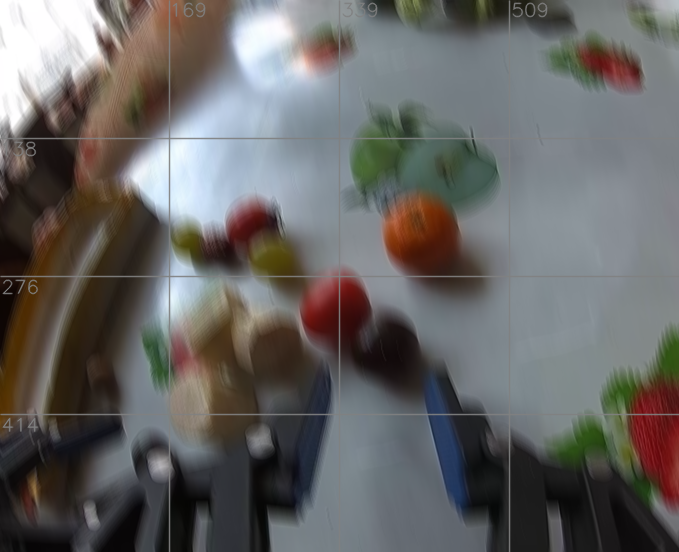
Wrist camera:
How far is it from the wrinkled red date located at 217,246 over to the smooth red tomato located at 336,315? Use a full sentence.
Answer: The smooth red tomato located at 336,315 lies at a distance from the wrinkled red date located at 217,246 of about 105 millimetres.
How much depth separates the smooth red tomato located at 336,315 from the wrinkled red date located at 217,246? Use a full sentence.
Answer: The camera's distance to the wrinkled red date located at 217,246 is greater than its distance to the smooth red tomato located at 336,315 by 63 millimetres.
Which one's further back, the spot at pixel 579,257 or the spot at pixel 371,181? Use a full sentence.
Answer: Of the spot at pixel 579,257 and the spot at pixel 371,181, the camera is farther from the spot at pixel 371,181.
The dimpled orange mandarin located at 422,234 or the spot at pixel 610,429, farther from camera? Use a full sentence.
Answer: Of the dimpled orange mandarin located at 422,234 and the spot at pixel 610,429, the one sitting further away is the dimpled orange mandarin located at 422,234.
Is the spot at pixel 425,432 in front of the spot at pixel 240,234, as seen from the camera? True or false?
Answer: true
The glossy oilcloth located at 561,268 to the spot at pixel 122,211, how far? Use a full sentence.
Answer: The segment joining the glossy oilcloth located at 561,268 and the spot at pixel 122,211 has a length of 315 millimetres.
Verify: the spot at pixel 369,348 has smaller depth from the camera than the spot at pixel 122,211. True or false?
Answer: true
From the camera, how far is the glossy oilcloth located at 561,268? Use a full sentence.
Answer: The glossy oilcloth located at 561,268 lies at roughly 131 millimetres from the camera.
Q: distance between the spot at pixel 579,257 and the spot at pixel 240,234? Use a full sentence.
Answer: The 3D distance between the spot at pixel 579,257 and the spot at pixel 240,234 comes to 182 millimetres.
